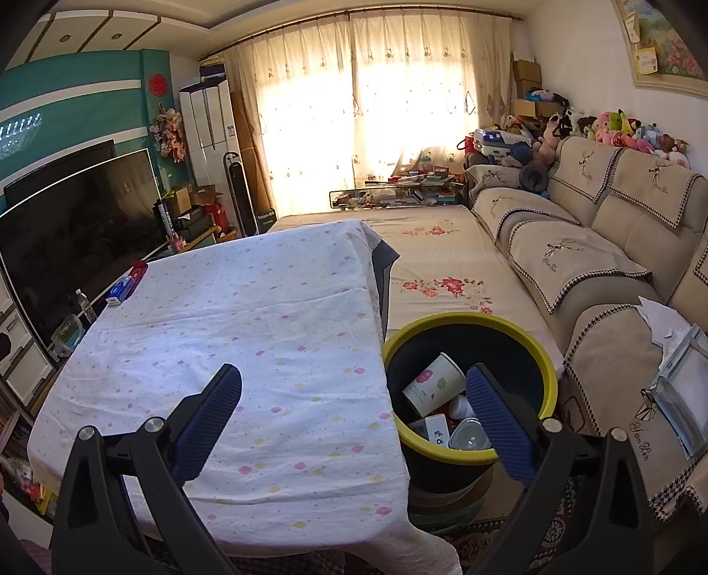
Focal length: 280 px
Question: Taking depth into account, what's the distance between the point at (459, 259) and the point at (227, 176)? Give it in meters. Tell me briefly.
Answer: Straight-line distance, the point at (459, 259) to the point at (227, 176): 2.11 m.

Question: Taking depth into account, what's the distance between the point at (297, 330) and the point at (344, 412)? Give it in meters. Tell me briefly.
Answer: Straight-line distance, the point at (297, 330) to the point at (344, 412): 0.13 m.

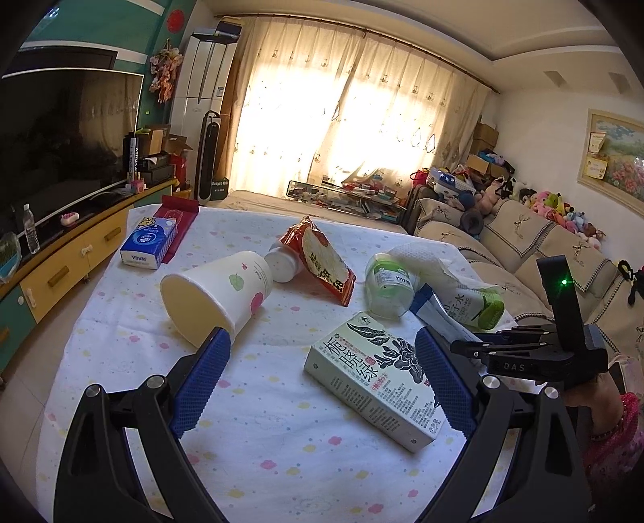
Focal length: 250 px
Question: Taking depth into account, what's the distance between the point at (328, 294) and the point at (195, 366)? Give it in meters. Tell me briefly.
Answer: Straight-line distance, the point at (328, 294) to the point at (195, 366): 0.22 m.

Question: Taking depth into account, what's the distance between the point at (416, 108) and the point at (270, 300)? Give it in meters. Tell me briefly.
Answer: Straight-line distance, the point at (416, 108) to the point at (270, 300): 2.93 m.

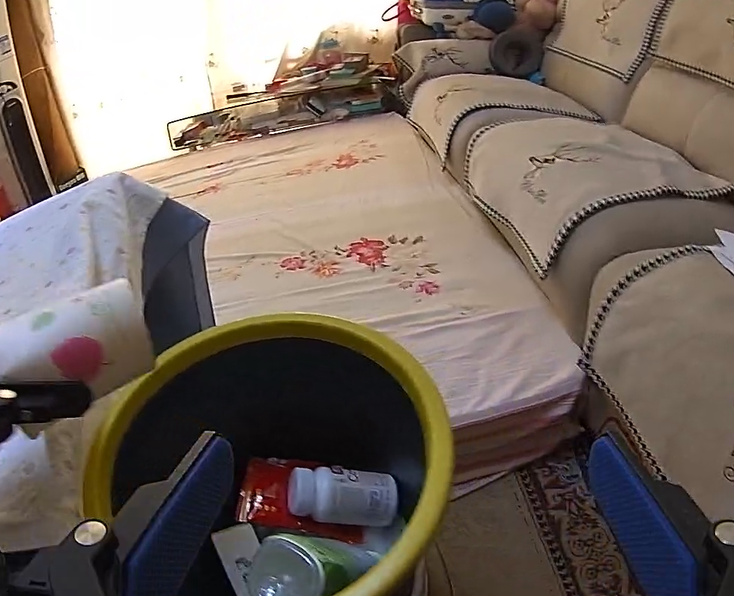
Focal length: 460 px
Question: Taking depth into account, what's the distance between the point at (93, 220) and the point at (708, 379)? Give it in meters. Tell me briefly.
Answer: Straight-line distance, the point at (93, 220) to the point at (708, 379): 0.77 m.

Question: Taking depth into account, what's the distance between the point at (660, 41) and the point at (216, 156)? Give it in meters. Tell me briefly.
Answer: Straight-line distance, the point at (660, 41) to the point at (216, 156): 2.01 m.

